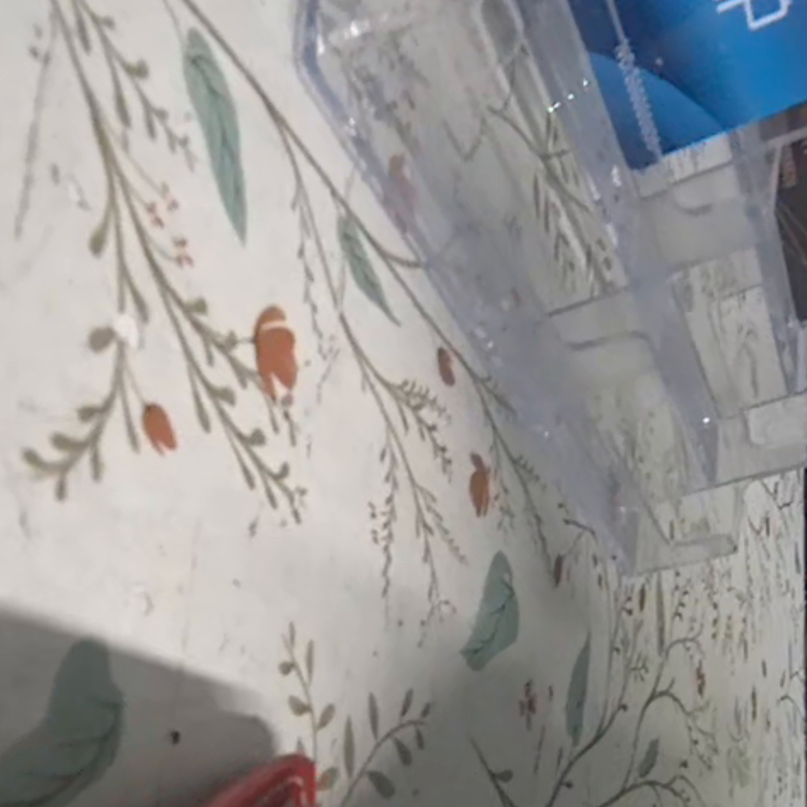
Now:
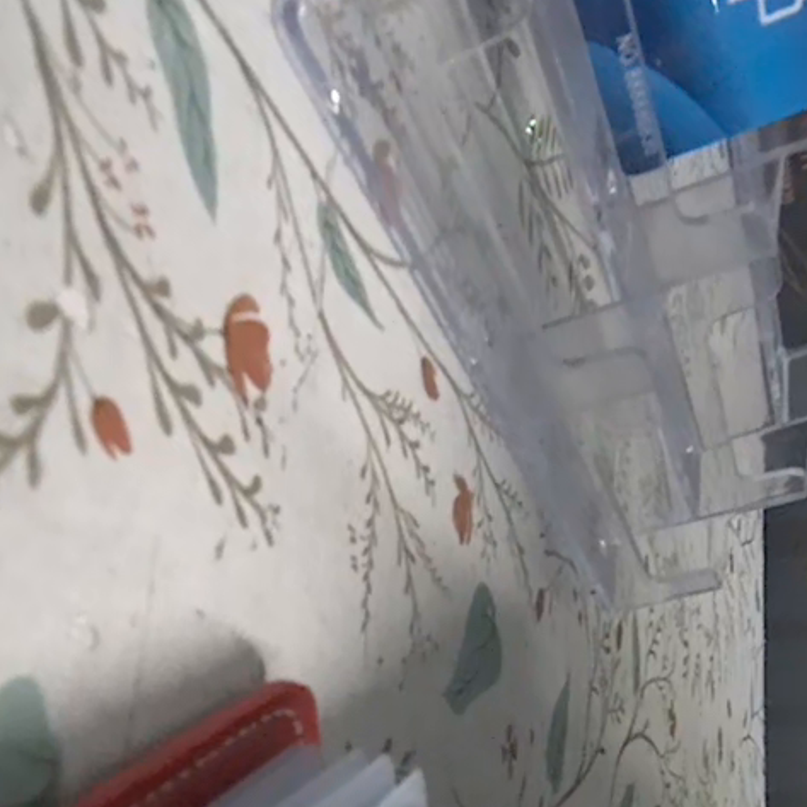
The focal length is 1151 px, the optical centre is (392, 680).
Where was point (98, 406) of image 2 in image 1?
[147, 411]
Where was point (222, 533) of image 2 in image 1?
[255, 513]
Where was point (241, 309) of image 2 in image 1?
[269, 319]
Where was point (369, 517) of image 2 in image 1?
[388, 495]
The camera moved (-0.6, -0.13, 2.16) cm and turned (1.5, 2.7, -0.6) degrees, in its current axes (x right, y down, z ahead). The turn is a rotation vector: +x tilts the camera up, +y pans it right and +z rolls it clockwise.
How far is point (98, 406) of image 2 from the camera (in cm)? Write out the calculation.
Match in image 1: (147, 411)
Lens distortion: small, but non-square pixels can throw off triangulation
Depth ≈ 11.1 cm
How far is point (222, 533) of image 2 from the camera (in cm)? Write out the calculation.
Match in image 1: (255, 513)
Lens distortion: small, but non-square pixels can throw off triangulation
Depth ≈ 13.2 cm
